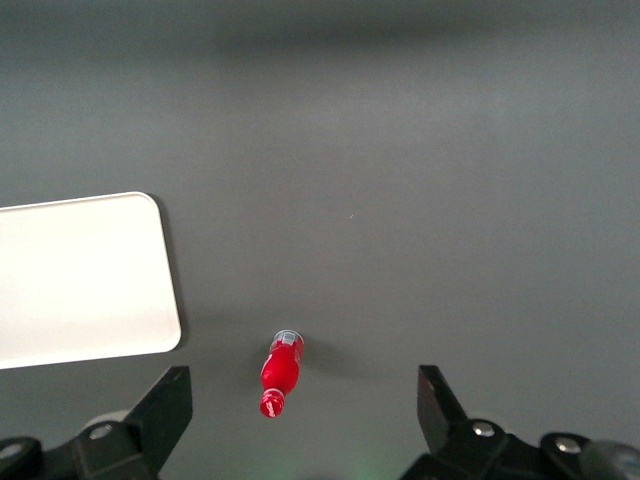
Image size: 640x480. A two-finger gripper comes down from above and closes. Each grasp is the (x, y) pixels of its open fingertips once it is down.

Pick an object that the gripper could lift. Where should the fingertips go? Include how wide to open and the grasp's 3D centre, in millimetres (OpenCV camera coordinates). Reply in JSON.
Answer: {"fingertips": [[259, 399], [290, 396]], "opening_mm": 40, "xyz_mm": [-65, 204, 496]}

